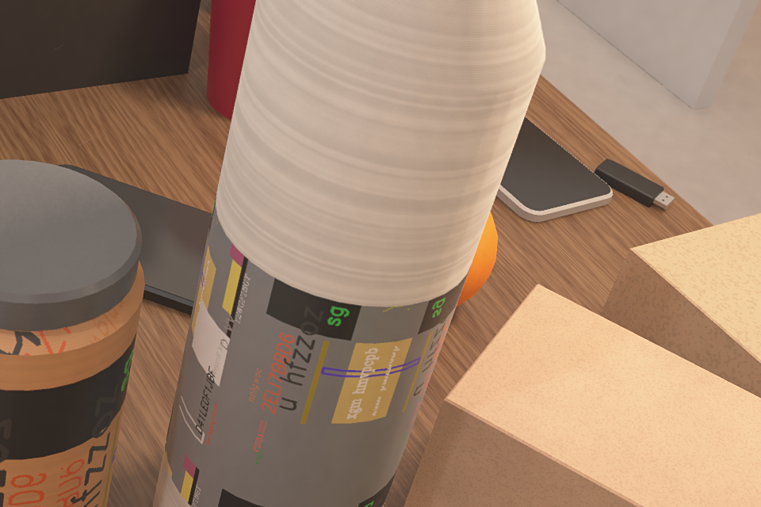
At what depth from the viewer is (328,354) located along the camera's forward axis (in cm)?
40.0

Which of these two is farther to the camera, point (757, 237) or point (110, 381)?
point (757, 237)

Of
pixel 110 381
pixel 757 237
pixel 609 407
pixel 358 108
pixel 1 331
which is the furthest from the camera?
pixel 757 237

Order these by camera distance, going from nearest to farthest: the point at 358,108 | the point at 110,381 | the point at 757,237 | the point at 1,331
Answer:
the point at 358,108 < the point at 1,331 < the point at 110,381 < the point at 757,237

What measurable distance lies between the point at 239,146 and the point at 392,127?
0.191 feet

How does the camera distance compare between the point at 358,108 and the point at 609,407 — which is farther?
the point at 609,407

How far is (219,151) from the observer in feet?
2.377

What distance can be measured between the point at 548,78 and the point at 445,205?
249.5cm

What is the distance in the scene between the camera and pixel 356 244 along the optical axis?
37.5 centimetres

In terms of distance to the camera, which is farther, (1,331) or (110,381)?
(110,381)

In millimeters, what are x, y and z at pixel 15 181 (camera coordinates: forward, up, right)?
(420, 24, -121)

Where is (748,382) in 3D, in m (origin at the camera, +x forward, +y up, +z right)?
(0.596, -0.061, 0.173)

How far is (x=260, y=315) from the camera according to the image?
1.311 feet

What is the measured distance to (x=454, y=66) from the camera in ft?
1.135

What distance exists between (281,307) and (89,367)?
65 millimetres

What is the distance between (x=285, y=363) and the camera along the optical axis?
1.329 ft

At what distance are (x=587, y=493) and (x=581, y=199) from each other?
1.105ft

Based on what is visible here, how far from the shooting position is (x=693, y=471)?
46.5cm

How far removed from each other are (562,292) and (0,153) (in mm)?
311

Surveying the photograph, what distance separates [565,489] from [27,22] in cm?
41.0

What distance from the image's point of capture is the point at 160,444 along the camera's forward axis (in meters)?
0.535

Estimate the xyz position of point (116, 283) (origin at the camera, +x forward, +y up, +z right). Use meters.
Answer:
(0.396, -0.010, -0.082)

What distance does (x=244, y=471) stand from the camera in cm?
43.6
